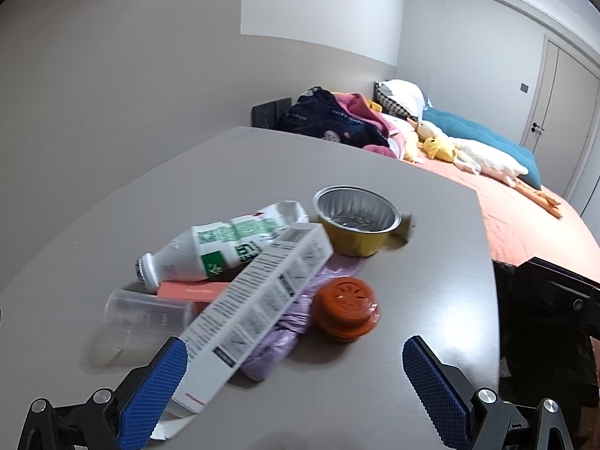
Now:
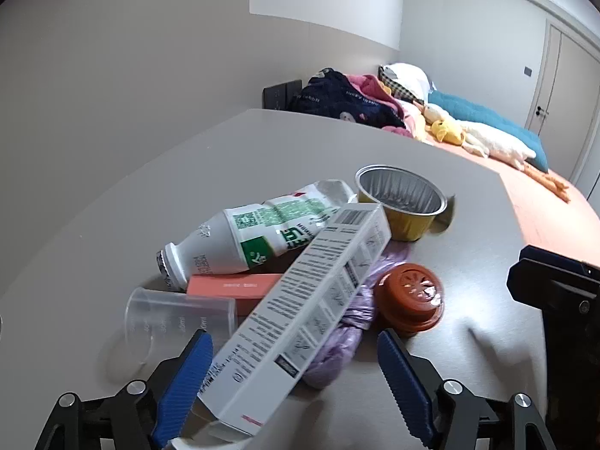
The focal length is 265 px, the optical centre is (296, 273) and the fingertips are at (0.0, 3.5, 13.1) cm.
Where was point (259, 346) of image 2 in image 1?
[202, 338]
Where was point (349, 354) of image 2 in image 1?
[281, 352]
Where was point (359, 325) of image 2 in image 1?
[293, 328]
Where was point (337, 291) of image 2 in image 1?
[272, 298]
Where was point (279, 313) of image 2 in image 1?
[221, 313]
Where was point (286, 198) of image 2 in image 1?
[245, 217]
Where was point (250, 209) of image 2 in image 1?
[213, 227]
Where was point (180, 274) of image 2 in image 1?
[153, 280]
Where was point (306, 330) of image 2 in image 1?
[241, 329]
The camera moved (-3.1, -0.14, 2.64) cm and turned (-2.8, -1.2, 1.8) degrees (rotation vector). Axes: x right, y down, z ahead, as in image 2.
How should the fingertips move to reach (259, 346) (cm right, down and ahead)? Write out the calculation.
In image 1: (202, 338)
Lens distortion: too large to triangulate
Depth by eye ≈ 11.1 cm
Right of the camera ≈ -1.6 cm
Down from the camera ≈ 3.2 cm
Offset = (right, down, depth) − fingertips = (-1.6, 3.2, 11.1) − (0.0, 3.5, 13.1) = (-1.6, -0.3, -2.0) cm
Between the fingers? yes
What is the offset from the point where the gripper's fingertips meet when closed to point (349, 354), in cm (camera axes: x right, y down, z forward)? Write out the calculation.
In image 1: (281, 352)
Lens distortion: small
With the camera's turn undone = (281, 352) rotated by (2.8, 1.2, -1.8) degrees = (289, 338)
Shift in x = 289 − 349 = -60 px
Pixels from centre = 289 − 296 = -7 px
Depth = (focal length × move right − pixels from centre × move ahead) ÷ shift = (265 × (-3.1) − (-7) × 2.64) ÷ (-60) = (-821.5 − (-18.48)) ÷ (-60) = -803.02 ÷ (-60) = 13.4 cm
Right of the camera ≈ 2.8 cm
Down from the camera ≈ 4.3 cm
Offset = (right, down, depth) − fingertips = (2.8, 4.3, 13.4) − (0.0, 3.5, 13.1) = (2.8, 0.8, 0.3) cm
Between the fingers? maybe
